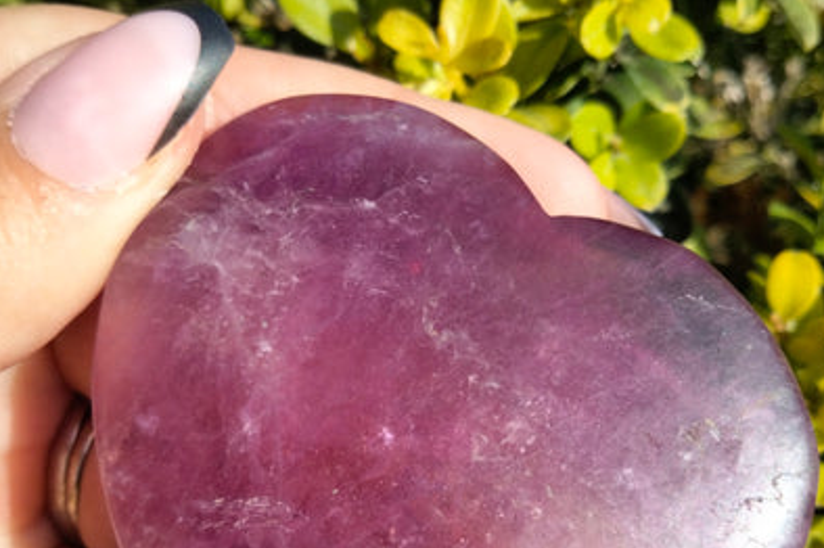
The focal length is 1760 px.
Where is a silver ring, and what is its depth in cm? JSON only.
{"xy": [70, 467], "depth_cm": 19.9}
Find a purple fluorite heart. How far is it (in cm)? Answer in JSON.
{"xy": [433, 454], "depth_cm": 15.1}
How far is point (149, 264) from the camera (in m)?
0.16
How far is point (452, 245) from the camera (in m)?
0.16
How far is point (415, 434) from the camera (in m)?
0.15
